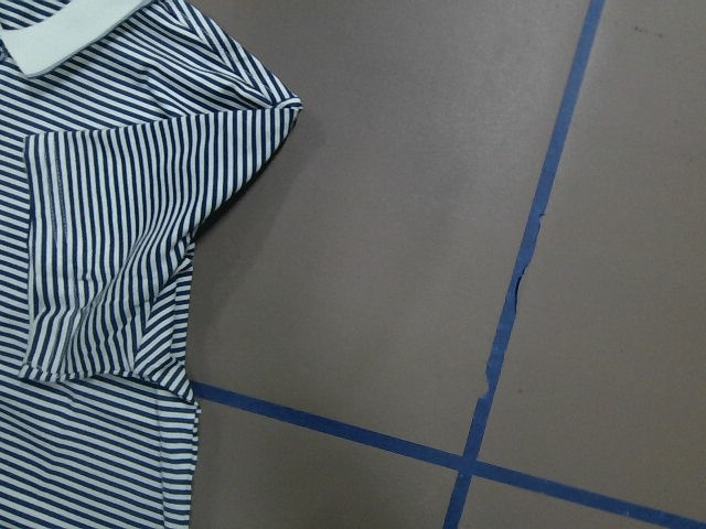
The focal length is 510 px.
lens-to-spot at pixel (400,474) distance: 33.7 centimetres
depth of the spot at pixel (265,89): 34.0 centimetres
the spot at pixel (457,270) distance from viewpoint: 34.5 centimetres
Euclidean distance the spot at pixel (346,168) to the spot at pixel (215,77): 10.6 centimetres
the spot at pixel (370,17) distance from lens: 35.5 centimetres
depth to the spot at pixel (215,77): 34.1 centimetres
